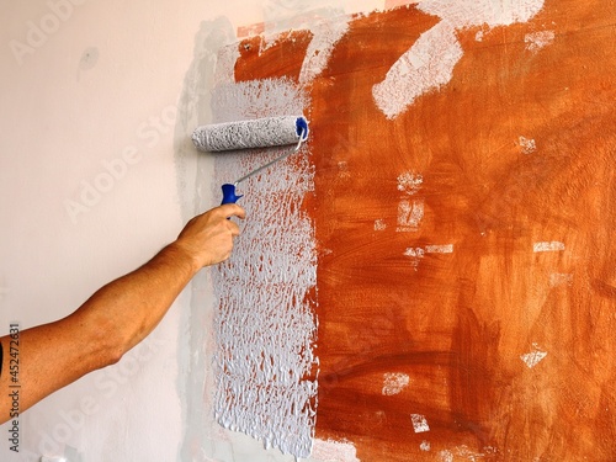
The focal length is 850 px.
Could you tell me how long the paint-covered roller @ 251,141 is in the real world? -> About 0.24 m
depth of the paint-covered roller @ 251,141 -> About 1.85 m
